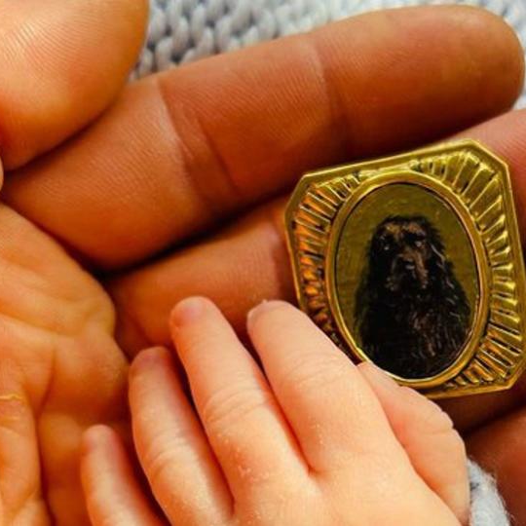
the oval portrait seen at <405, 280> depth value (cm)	20.4
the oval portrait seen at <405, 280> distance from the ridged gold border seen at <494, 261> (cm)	1.2
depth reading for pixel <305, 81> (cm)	20.6
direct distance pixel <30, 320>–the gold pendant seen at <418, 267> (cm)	5.1
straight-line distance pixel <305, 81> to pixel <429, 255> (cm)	2.9
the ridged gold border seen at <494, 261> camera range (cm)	20.1
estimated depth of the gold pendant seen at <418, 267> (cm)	20.3
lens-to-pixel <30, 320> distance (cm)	20.2
